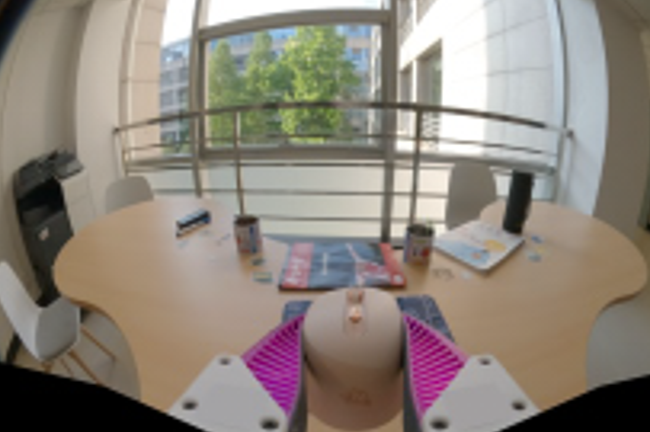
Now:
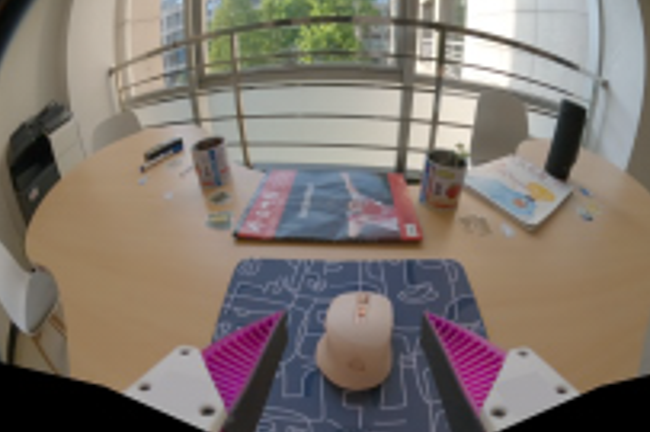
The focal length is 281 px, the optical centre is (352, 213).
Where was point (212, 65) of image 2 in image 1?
[213, 140]
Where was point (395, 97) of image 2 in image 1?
[378, 174]
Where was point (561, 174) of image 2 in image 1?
[516, 229]
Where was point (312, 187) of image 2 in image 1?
[326, 254]
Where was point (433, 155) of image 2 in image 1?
[410, 227]
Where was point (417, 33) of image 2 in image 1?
[397, 114]
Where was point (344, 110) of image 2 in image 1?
[334, 187]
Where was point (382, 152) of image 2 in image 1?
[368, 223]
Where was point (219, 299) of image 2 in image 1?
[277, 325]
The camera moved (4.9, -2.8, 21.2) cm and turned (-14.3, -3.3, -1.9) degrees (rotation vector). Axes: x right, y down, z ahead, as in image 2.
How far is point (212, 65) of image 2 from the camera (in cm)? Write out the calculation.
Same point in image 1: (213, 140)
Lens distortion: too large to triangulate
Depth ≈ 163.2 cm
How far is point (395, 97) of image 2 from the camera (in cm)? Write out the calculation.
Same point in image 1: (378, 174)
Lens distortion: too large to triangulate
Depth ≈ 168.3 cm
